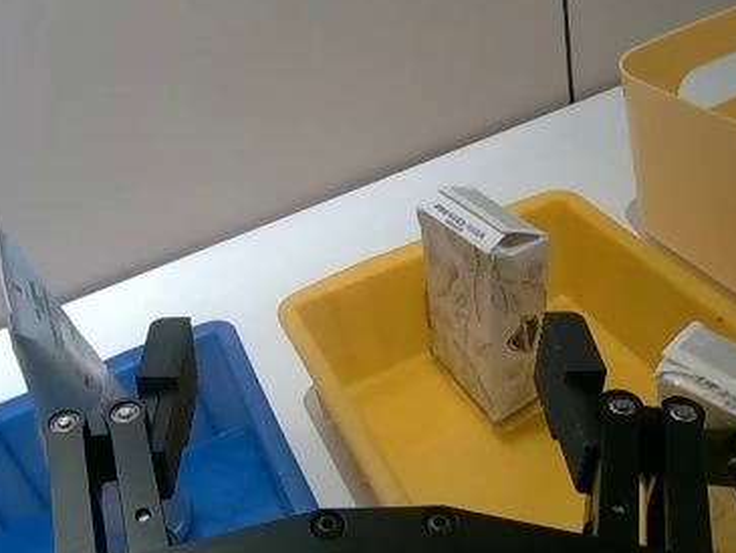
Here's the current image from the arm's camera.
- the surface at x=128, y=293 depth estimate (inches): 22.9
- camera depth of the surface at x=269, y=85 (inches): 23.0
- the surface at x=404, y=279 range from camera (inches): 17.4
